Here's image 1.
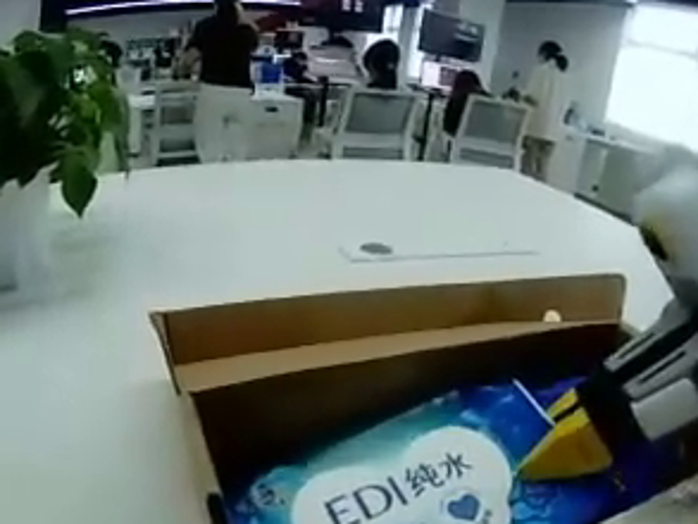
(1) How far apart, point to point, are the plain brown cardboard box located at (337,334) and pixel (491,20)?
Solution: Around 6.35 m
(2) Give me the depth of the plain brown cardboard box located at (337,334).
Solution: Around 0.40 m
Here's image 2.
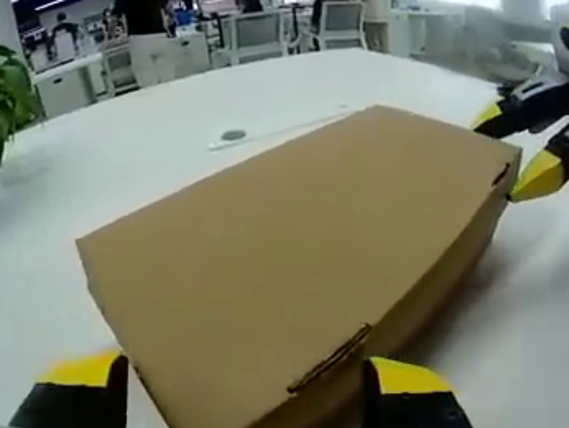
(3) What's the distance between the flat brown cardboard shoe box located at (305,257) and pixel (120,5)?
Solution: Around 2.82 m
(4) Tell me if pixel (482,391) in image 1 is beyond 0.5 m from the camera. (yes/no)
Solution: No
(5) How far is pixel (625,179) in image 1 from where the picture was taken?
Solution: Around 4.15 m
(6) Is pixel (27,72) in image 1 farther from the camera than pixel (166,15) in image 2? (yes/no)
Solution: No
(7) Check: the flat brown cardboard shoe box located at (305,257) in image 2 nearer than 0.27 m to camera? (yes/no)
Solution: Yes
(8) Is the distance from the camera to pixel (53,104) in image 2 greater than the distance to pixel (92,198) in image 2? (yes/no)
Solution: Yes
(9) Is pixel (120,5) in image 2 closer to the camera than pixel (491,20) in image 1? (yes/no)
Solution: Yes
